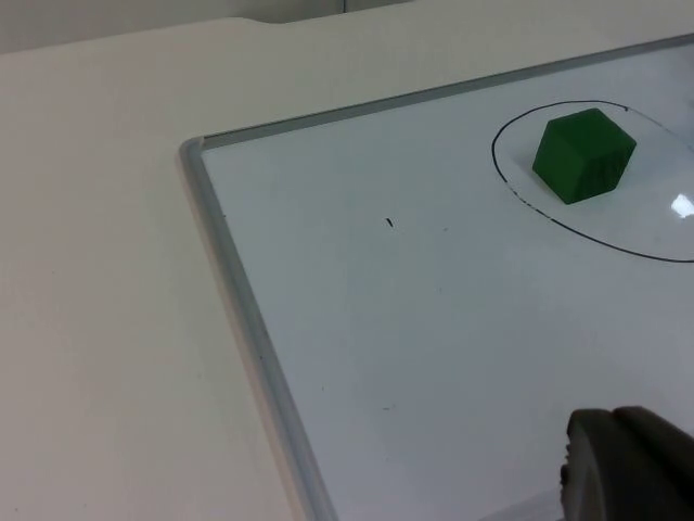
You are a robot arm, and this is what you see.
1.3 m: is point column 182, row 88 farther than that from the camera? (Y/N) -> N
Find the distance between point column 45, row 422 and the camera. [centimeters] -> 40.7 cm
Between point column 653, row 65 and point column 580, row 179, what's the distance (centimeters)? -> 24.1 cm
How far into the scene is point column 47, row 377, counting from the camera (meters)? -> 0.427 m
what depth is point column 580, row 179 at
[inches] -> 20.6 in
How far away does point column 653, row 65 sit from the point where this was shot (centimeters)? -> 67.6 cm
